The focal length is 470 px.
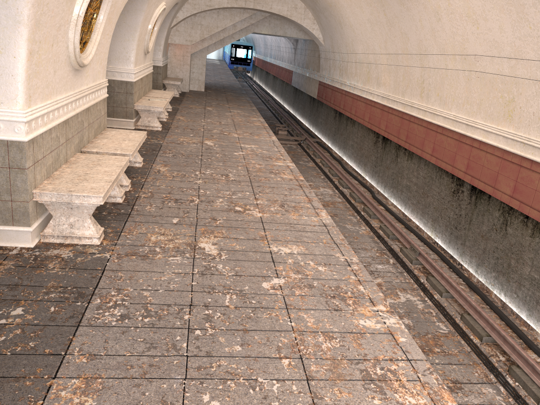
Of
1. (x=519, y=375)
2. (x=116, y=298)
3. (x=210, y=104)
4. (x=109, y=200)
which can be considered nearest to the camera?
(x=116, y=298)

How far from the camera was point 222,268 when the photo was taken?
4260 mm

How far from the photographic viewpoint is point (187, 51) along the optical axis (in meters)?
17.2

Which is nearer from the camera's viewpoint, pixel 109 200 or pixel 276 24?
pixel 109 200

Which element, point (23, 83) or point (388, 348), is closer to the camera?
point (388, 348)

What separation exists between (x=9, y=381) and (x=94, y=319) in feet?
2.35

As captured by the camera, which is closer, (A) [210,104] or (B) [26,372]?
(B) [26,372]

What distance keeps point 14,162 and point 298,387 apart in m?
3.00

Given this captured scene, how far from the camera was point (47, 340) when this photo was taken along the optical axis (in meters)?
3.02

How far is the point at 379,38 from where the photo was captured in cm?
1066

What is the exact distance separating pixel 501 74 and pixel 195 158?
15.8 feet

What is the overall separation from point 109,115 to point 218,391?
8.15 meters

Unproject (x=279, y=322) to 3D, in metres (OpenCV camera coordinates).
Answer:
(0.07, 0.90, 3.51)

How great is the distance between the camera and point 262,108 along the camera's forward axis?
2437cm

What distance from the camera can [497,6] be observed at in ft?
19.8

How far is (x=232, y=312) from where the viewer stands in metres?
3.57

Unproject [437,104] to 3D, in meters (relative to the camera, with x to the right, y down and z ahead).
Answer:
(3.00, -1.75, 8.35)

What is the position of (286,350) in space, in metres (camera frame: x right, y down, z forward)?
(0.11, 1.01, 3.20)

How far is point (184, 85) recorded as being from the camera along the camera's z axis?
1758 centimetres

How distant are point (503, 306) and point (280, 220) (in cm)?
332

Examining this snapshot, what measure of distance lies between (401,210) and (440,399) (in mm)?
7076

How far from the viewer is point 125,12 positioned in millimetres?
8918

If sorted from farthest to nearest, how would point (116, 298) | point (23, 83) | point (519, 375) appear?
point (519, 375)
point (23, 83)
point (116, 298)
